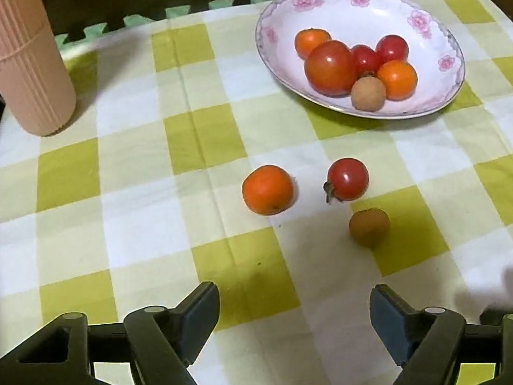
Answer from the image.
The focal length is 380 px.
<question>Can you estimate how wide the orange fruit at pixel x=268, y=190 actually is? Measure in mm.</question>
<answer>33 mm, roughly.</answer>
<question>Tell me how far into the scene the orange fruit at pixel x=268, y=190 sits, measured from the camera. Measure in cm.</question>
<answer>The orange fruit at pixel x=268, y=190 sits about 23.3 cm away.</answer>
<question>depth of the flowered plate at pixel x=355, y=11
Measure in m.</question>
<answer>It's about 0.345 m away.</answer>
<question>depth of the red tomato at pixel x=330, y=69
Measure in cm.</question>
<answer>The red tomato at pixel x=330, y=69 sits about 27.1 cm away.</answer>
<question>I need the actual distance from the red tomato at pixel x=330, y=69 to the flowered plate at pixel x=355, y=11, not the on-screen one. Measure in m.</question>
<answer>Roughly 0.124 m.</answer>
